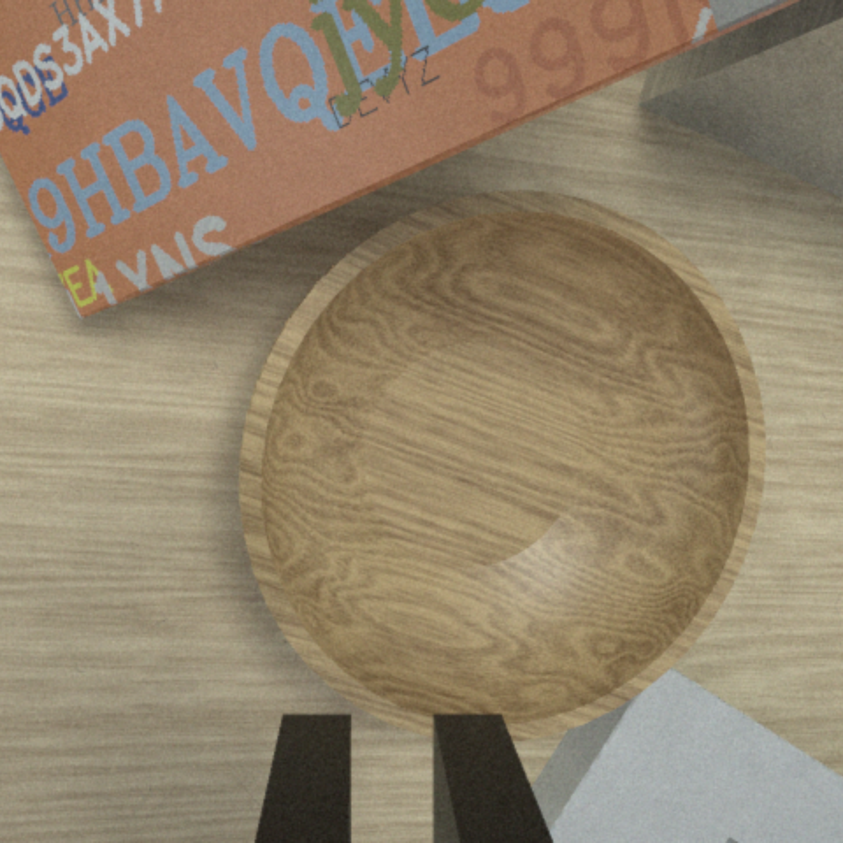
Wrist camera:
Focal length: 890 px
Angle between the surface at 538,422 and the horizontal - 0°
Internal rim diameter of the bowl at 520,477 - 110 millimetres
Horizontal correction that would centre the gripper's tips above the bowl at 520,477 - 55 millimetres
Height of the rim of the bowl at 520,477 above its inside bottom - 27 millimetres
